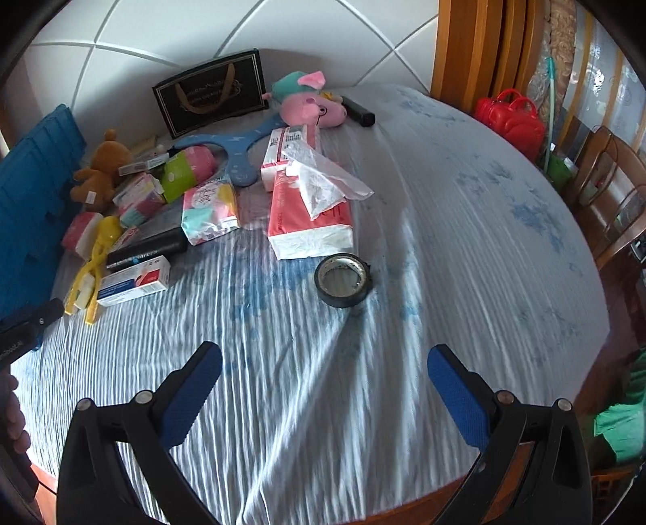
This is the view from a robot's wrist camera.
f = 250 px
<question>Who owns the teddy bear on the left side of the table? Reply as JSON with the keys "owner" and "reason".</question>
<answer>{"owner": null, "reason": "The photo does not show who owns the teddy bear."}</answer>
<question>Quick one: depth of the red tissue pack at pixel x=305, y=219? No need to be exact.</question>
<answer>Somewhere near 247 millimetres.</answer>
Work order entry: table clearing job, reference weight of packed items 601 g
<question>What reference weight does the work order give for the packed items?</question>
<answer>601 g</answer>
<question>From the camera, how far is the black tape roll at pixel x=342, y=280? No need to be exact.</question>
<answer>265 millimetres or so.</answer>
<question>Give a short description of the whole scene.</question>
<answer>A round table covered with a pale blue, creased cloth holds a cluttered group of items, including tissue packs, small boxes, soft toys and a roll of tape. Most of the clutter is gathered toward the back and left, leaving the front of the cloth clear. Dark gripper jaws with blue pads reach in from the bottom of the view, and there is a wooden chair off to the right.</answer>
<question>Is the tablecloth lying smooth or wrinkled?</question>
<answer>The tablecloth is wrinkled, with many creases running across it.</answer>
<question>distance the red tissue pack at pixel x=305, y=219 and the spot at x=401, y=116
No need to be exact.</question>
<answer>~449 millimetres</answer>
